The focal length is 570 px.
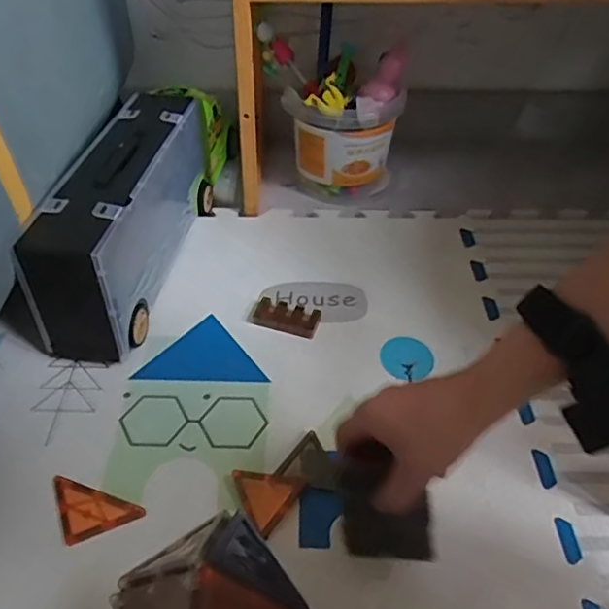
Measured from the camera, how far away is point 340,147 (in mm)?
820

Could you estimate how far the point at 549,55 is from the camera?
3.076 feet

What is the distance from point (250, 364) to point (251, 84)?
34.9cm

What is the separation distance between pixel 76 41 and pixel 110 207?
0.789 ft

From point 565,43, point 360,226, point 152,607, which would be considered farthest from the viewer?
point 565,43

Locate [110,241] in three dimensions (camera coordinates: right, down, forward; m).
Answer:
(-0.187, -0.060, 0.546)

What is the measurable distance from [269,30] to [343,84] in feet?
0.430

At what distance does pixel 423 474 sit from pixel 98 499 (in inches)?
11.96

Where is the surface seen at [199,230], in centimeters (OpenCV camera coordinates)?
(-14.9, -10.4, 81.1)

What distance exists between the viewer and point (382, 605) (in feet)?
1.513

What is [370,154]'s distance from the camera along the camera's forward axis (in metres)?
0.849

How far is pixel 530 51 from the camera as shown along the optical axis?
934mm

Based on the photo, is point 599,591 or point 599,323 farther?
point 599,591

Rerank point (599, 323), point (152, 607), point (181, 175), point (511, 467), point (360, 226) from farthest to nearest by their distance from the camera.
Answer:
point (360, 226)
point (181, 175)
point (511, 467)
point (599, 323)
point (152, 607)

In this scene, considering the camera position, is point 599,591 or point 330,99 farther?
point 330,99

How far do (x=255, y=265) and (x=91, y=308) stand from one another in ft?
0.774

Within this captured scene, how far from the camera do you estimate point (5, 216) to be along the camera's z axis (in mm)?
517

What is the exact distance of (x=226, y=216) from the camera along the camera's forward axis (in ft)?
2.761

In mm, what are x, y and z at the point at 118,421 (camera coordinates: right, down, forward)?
(-191, 120, 581)

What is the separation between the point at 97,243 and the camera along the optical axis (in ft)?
1.738

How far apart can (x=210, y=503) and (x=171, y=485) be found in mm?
43

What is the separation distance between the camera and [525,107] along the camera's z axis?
1.037 m
